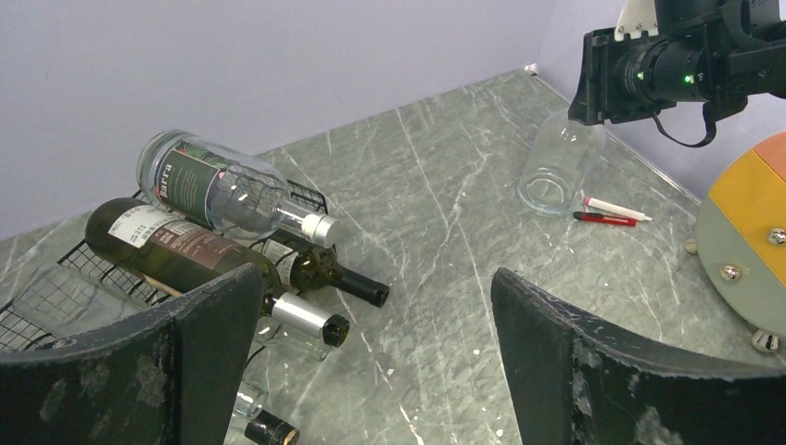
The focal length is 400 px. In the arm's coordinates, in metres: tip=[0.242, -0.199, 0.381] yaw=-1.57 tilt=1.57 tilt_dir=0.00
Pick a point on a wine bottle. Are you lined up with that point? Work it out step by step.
Wine bottle: at (310, 268)
Spot straight below the gripper: below the image
Gap right in the image ≈ -0.083 m
Gap up in the image ≈ 0.194 m
Image right, in the arm's axes = (cos(yaw), sin(yaw)) = (cos(-1.57), sin(-1.57)) = (0.001, -1.000)
Image up, in the arm's axes = (-sin(yaw), cos(yaw)) = (1.000, 0.001)
Move = gap right * image right + gap up * image up = -0.083 * (0.001, -1.000) + 0.194 * (1.000, 0.001) = (0.194, 0.083) m
Goal = tip + move = (0.242, -0.199) + (0.194, 0.083) = (0.436, -0.116) m
Distance to move = sqrt(0.194^2 + 0.083^2) = 0.211 m
Lined up (within 0.02 m)? 0.211 >= 0.02, so no
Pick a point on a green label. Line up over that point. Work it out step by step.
Green label: at (192, 167)
Spot straight below the gripper: below the image
Gap right in the image ≈ -0.199 m
Gap up in the image ≈ 0.233 m
Image right, in the arm's axes = (cos(yaw), sin(yaw)) = (cos(-1.57), sin(-1.57)) = (0.001, -1.000)
Image up, in the arm's axes = (-sin(yaw), cos(yaw)) = (1.000, 0.001)
Move = gap right * image right + gap up * image up = -0.199 * (0.001, -1.000) + 0.233 * (1.000, 0.001) = (0.233, 0.199) m
Goal = tip + move = (0.242, -0.199) + (0.233, 0.199) = (0.475, 0.000) m
Distance to move = sqrt(0.233^2 + 0.199^2) = 0.306 m
Lined up already (within 0.02 m)? 0.306 >= 0.02, so no
